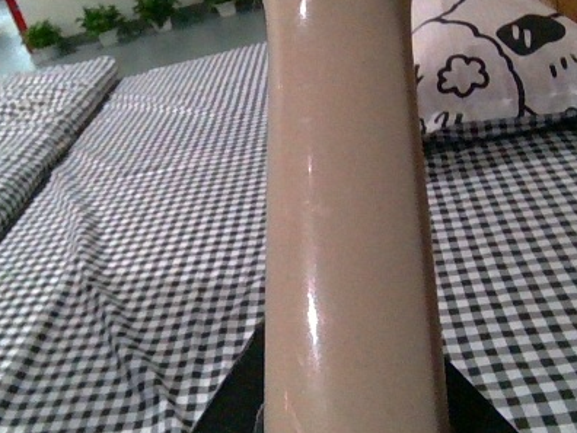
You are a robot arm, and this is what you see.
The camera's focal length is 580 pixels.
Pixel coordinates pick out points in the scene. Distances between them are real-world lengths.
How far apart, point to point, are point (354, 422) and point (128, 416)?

60.1 cm.

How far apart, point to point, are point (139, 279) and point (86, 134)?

69.1 cm.

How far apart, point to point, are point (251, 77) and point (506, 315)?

101.6 cm.

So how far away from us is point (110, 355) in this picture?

70.0 cm.

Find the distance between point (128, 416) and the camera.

61.3 cm.

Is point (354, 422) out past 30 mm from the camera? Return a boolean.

True

